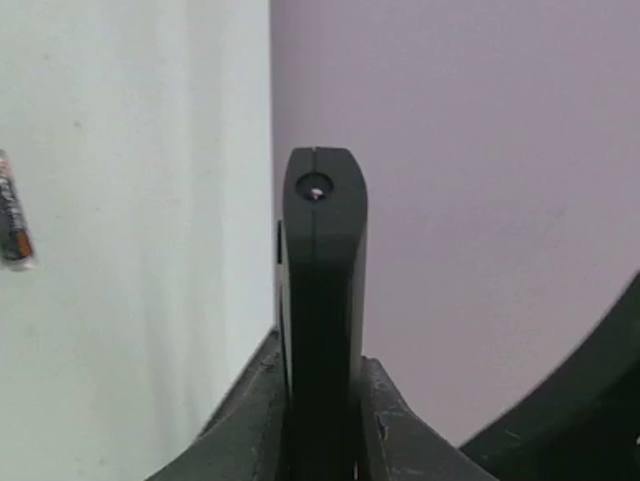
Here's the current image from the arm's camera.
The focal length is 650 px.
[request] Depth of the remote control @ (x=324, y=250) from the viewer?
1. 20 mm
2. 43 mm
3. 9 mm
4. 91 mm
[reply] 4
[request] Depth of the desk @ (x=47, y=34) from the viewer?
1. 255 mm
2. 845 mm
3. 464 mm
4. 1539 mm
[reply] 1
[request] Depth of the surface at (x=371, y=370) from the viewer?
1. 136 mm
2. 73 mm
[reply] 1
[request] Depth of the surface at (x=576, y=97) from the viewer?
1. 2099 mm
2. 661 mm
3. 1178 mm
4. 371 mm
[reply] 2
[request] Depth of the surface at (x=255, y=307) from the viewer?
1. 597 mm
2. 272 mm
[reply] 1
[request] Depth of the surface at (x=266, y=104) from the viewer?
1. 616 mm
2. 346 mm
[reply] 1
